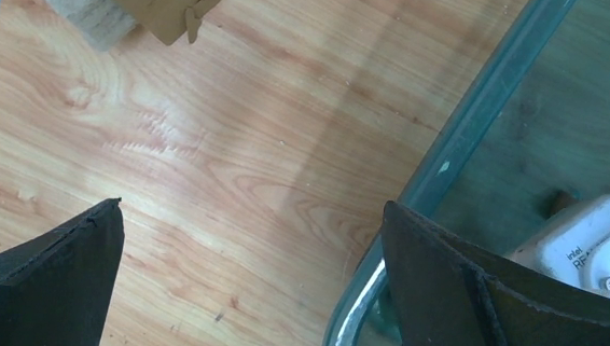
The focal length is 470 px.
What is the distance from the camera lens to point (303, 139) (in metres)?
0.30

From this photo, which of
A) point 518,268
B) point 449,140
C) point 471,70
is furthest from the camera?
point 471,70

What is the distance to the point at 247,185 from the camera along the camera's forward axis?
29.9cm

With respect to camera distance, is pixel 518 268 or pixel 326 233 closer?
pixel 518 268

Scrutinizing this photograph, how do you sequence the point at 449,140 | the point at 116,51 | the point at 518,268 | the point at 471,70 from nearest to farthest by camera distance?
the point at 518,268 → the point at 449,140 → the point at 116,51 → the point at 471,70

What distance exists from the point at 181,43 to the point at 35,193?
136 mm

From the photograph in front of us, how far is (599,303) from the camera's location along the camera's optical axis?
0.08m

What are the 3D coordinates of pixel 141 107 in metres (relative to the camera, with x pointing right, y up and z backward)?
(-0.102, 0.041, -0.282)

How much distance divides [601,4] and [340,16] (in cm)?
16.0

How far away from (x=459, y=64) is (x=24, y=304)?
0.909ft

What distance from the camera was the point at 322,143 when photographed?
298 millimetres

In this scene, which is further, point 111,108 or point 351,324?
point 111,108

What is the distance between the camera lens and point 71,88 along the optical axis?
0.27m

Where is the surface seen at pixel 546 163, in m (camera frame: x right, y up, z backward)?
(0.154, 0.007, -0.316)

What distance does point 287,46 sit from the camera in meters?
0.28

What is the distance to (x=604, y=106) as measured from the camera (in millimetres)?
312

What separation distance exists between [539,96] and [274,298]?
21.4cm

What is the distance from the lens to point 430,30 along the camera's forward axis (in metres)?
0.29

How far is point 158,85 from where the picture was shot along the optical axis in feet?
0.92

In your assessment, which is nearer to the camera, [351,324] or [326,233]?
[351,324]

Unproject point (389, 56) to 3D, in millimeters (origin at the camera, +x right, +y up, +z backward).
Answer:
(51, 72, -291)

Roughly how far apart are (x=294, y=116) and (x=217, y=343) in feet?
0.54

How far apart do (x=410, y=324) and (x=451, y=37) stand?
0.708 feet
